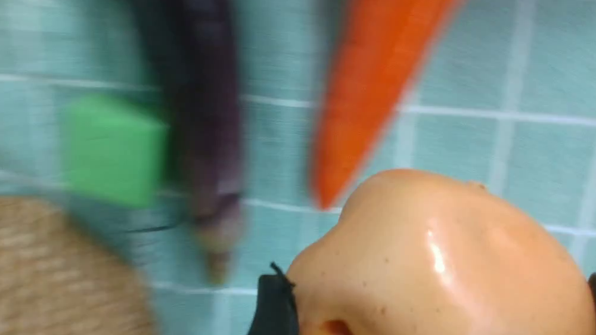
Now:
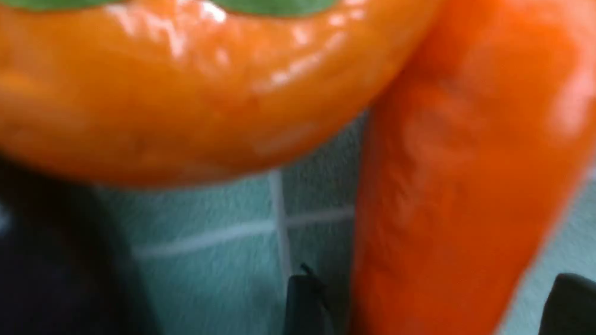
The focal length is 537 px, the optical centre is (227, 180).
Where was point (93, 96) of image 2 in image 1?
out of view
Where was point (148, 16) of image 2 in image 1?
out of view
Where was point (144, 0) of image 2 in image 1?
out of view
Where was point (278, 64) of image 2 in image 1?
out of view
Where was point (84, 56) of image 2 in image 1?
out of view
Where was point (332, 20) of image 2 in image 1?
out of view
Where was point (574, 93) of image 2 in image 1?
out of view
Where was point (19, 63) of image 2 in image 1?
out of view
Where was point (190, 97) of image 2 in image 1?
out of view
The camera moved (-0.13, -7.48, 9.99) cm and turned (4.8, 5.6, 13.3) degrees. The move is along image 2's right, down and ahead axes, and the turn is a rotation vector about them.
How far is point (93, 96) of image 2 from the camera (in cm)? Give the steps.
In image 1: out of view, so can't triangulate
Depth by eye: about 6.3 cm
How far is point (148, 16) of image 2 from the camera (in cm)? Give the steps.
In image 1: out of view, so can't triangulate
Depth by eye: about 6.0 cm
